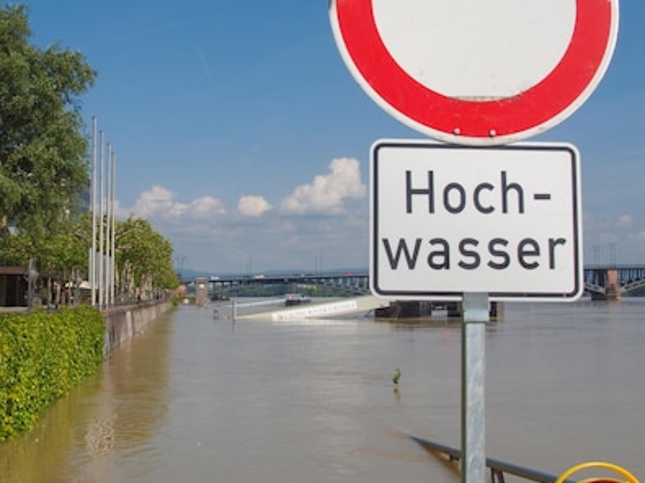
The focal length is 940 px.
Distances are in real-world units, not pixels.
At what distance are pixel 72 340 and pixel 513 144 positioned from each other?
798 inches

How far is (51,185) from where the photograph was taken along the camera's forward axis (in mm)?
35883

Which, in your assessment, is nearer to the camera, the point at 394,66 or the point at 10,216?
the point at 394,66

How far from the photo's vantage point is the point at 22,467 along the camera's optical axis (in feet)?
41.3

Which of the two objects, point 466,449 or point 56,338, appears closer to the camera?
point 466,449

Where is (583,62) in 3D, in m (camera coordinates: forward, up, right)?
(2.56, 0.49, 0.71)

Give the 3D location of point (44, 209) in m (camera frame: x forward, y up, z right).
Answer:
(35.82, 1.23, -10.73)

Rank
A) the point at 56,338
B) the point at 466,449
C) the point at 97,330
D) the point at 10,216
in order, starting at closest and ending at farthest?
the point at 466,449 → the point at 56,338 → the point at 97,330 → the point at 10,216

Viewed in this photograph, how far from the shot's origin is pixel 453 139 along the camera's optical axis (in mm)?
2449

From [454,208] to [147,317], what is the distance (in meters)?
75.5

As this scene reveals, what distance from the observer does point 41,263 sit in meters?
76.5

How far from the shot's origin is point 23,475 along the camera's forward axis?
39.7ft

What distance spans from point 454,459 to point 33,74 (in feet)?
87.4

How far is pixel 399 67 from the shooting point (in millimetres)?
2511

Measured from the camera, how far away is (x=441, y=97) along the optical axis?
8.17ft

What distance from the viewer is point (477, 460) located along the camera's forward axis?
91.3 inches

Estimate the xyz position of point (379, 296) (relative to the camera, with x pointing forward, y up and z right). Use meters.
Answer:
(2.42, -0.14, 0.15)

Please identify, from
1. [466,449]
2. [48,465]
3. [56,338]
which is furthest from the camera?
[56,338]

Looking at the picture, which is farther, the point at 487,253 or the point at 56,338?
the point at 56,338

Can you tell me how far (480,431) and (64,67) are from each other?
36.3 m

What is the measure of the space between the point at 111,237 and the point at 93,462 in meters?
46.0

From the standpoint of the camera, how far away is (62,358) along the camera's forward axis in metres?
20.0

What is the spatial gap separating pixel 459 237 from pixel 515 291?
191 mm
